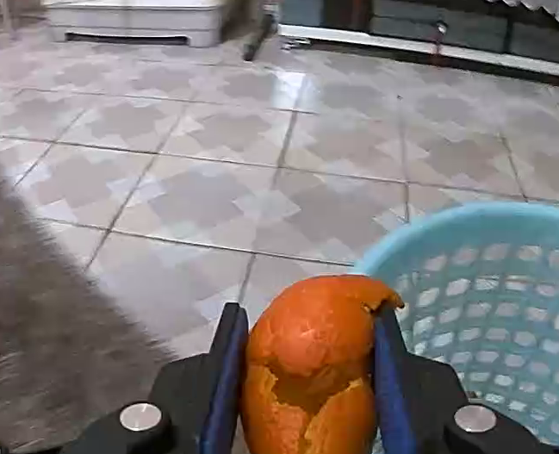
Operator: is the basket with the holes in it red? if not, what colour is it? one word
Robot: blue
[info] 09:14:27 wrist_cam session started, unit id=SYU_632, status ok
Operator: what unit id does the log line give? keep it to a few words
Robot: SYU_632
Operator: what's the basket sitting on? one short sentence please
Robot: the basket is on the tiled floor.
Operator: Say how far the surface at (96, 3) is from the light blue basket located at (487, 244). (Unit: millimetres) Just the number.
Robot: 1886
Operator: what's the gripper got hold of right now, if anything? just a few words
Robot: an orange peel or orange fruit
